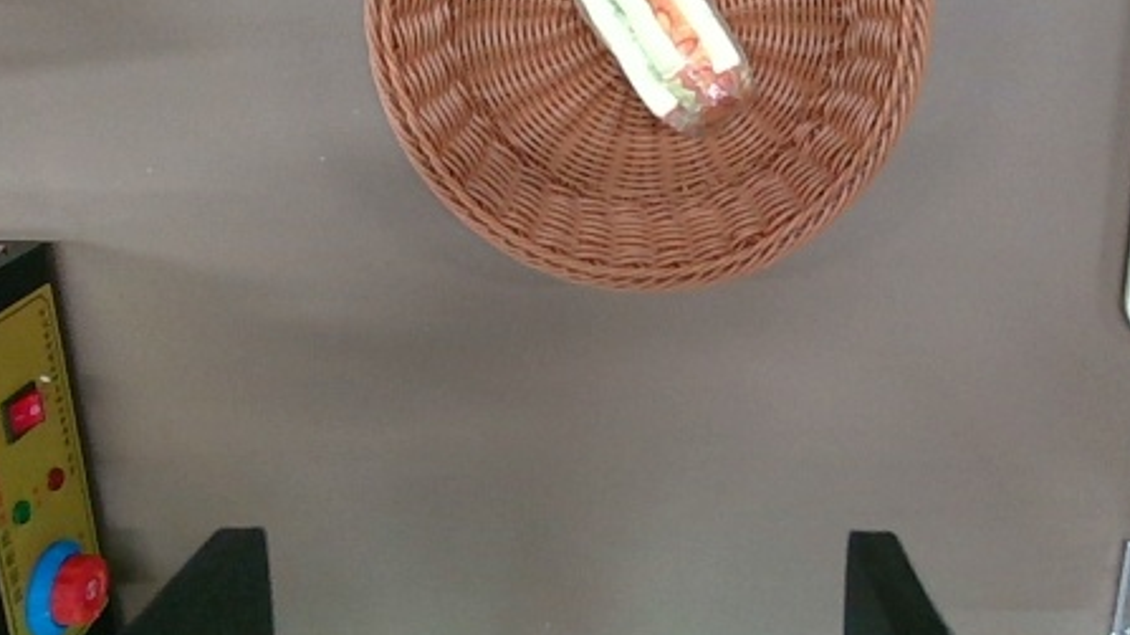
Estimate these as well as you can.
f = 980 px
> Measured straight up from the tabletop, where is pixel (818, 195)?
2.0 inches
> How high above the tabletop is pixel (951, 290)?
0.0 inches
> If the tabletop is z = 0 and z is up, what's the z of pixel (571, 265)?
2.0 inches
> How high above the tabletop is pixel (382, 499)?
0.0 inches
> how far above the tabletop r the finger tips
16.8 inches
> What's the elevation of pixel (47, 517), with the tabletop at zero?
2.6 inches
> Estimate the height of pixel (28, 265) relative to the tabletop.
1.4 inches
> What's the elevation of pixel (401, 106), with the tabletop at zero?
2.0 inches
